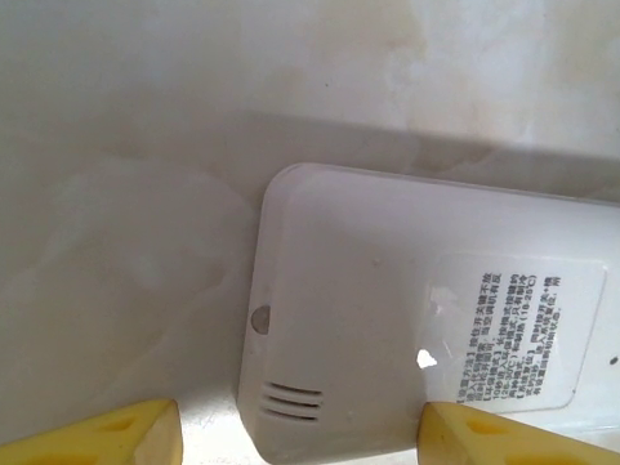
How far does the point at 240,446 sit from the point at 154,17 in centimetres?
8.0

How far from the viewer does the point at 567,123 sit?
0.375 feet

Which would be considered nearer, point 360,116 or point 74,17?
point 74,17

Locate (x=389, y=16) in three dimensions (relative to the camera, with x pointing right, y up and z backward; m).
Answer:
(0.015, 0.040, -0.094)

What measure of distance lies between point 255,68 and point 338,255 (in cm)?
3.5

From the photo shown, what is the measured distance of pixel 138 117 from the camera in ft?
0.27

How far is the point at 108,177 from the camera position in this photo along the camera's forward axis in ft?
0.27

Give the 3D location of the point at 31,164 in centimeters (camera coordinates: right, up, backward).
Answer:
(-4.3, 1.1, -7.7)

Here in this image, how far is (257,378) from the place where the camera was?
3.34 inches

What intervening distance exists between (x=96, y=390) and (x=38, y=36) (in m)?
0.06

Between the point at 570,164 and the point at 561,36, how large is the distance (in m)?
0.03

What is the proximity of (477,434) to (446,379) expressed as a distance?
1.7 cm

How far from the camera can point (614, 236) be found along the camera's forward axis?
10.1cm

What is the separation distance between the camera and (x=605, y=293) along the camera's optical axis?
0.337ft

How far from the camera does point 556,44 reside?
10.9cm

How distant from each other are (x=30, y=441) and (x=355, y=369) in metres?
0.05

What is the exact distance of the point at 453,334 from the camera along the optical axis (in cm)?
9.1

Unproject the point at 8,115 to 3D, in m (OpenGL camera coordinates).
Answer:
(-0.045, 0.018, -0.075)

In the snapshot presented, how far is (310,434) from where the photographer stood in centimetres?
8.5
